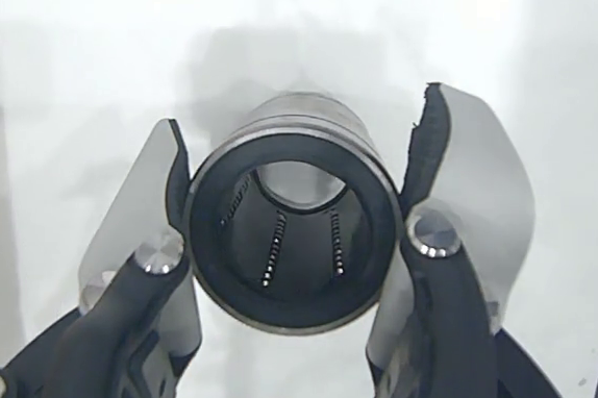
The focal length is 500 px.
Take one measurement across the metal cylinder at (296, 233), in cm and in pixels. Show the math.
Real span ≈ 4.9 cm
Opposite edges: (241, 122), (341, 324)
Span in the image = √((341 - 241)² + (324 - 122)²) = 225 px
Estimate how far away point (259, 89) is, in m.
0.183
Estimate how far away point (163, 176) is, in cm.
10.6
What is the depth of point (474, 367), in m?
0.069
